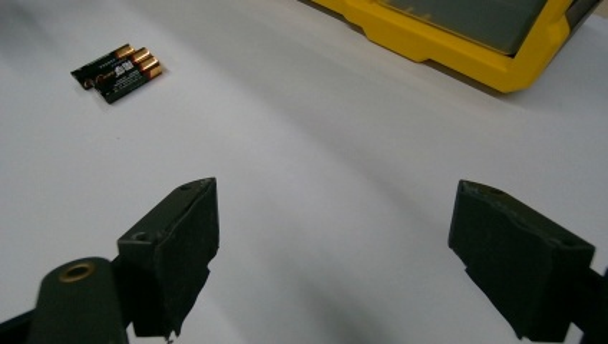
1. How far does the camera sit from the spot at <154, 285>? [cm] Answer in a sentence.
The spot at <154, 285> lies at roughly 6.4 cm from the camera.
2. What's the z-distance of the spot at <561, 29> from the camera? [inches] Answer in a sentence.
From the viewpoint of this photo, the spot at <561, 29> is 6.8 in away.
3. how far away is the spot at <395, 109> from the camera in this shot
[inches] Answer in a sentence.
From where the picture was taken, the spot at <395, 109> is about 8.5 in away.
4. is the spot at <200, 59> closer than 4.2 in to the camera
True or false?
false
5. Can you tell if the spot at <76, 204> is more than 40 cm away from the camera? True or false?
false
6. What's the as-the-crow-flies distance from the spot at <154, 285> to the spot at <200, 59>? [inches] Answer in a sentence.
The spot at <154, 285> and the spot at <200, 59> are 9.4 in apart.
